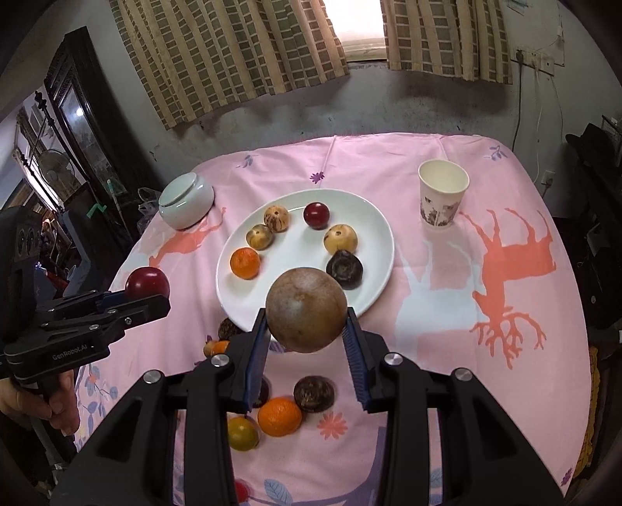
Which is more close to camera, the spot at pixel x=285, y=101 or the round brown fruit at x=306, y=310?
the round brown fruit at x=306, y=310

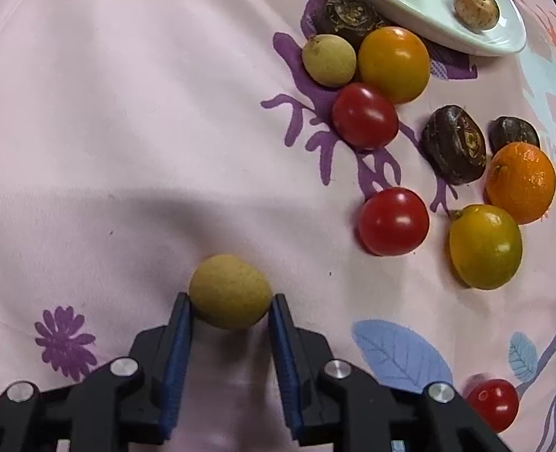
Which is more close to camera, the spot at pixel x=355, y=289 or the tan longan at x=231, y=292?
the tan longan at x=231, y=292

